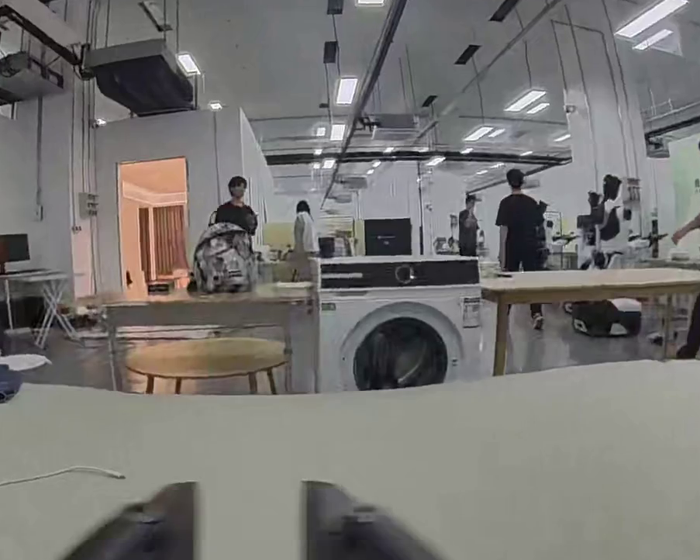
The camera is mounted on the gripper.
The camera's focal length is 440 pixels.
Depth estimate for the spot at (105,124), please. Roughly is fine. 591 cm
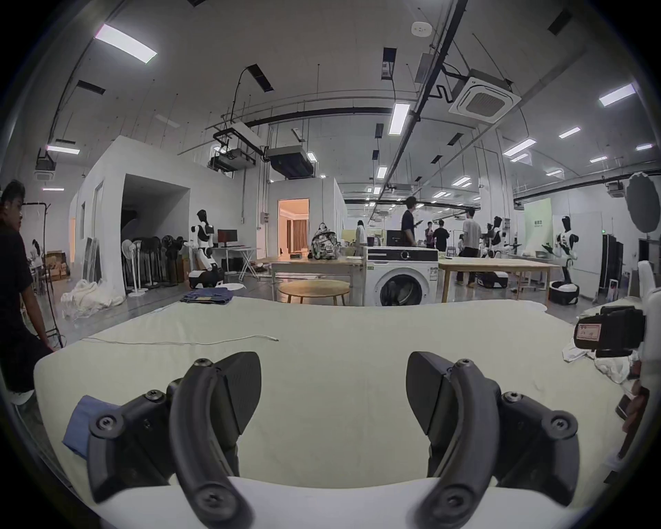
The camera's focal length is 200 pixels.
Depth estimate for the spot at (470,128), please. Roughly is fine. 477 cm
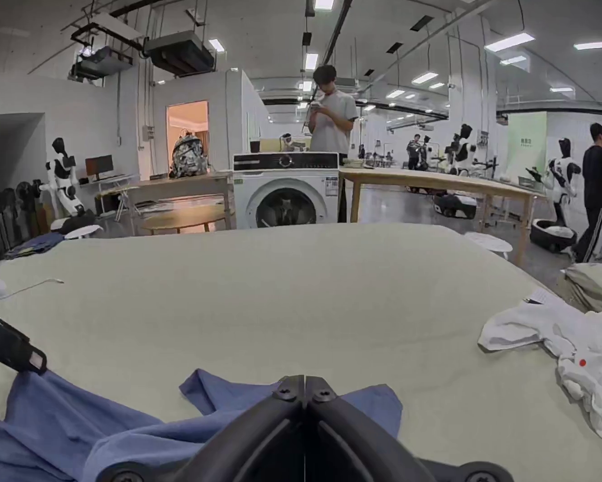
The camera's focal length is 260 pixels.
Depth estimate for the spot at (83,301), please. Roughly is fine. 43 cm
